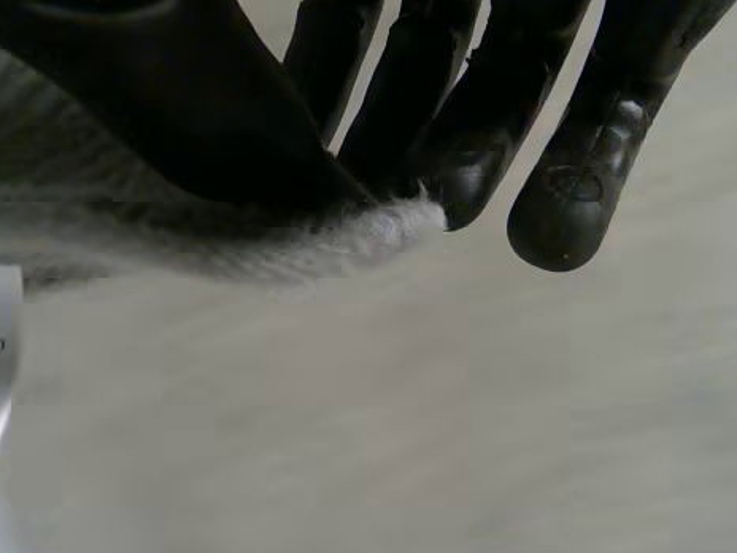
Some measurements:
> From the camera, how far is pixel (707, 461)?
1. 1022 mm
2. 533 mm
2
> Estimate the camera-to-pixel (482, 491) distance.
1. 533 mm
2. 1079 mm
1
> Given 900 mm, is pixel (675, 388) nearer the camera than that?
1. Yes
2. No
1
